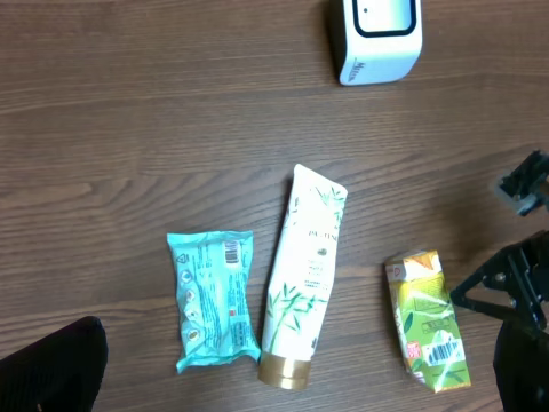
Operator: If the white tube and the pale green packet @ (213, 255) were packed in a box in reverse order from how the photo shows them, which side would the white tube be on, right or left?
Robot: left
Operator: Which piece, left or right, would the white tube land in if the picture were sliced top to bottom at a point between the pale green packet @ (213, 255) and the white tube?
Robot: right
